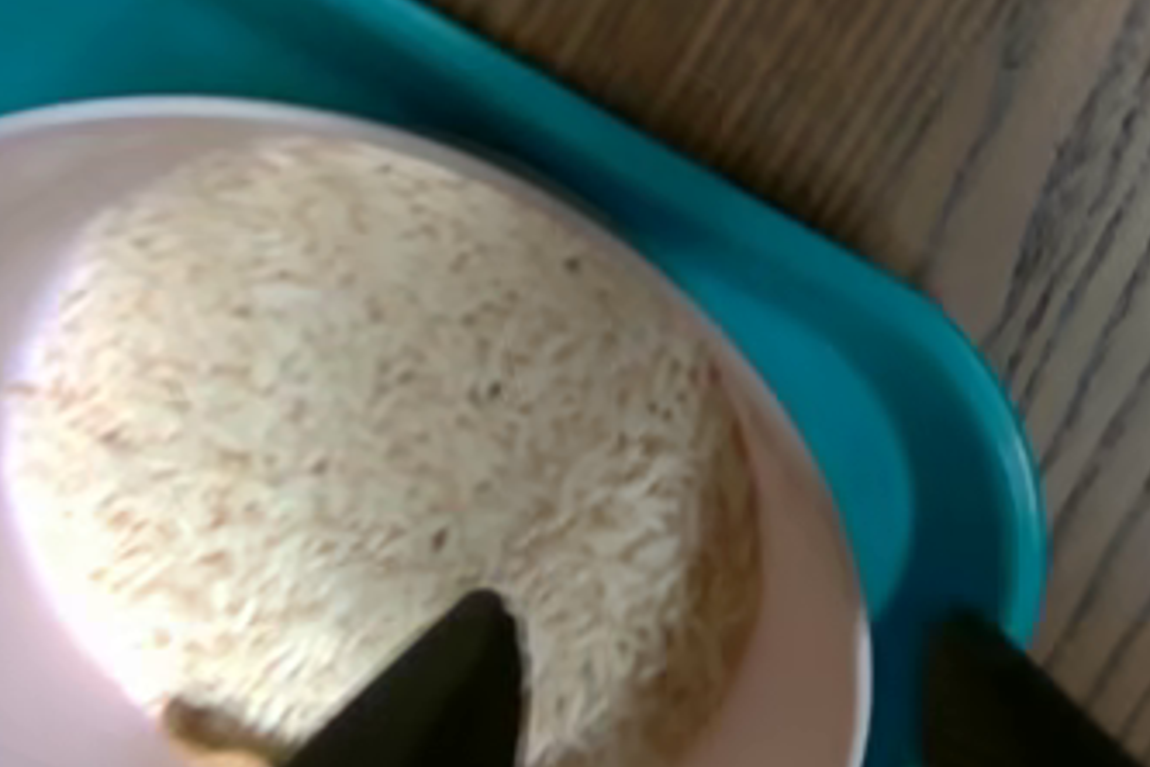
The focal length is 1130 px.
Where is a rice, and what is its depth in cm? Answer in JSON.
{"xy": [371, 409], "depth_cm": 14.1}
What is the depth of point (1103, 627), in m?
0.17
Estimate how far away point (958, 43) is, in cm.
13.9
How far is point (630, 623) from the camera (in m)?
0.15
